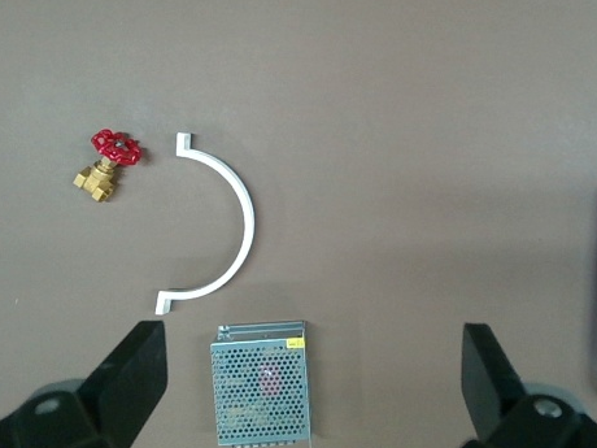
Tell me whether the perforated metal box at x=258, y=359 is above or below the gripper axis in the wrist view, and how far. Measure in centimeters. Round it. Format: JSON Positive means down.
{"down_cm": 18}

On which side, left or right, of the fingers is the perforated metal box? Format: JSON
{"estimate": "left"}

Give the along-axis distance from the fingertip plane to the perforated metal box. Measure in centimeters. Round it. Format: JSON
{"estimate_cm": 35}

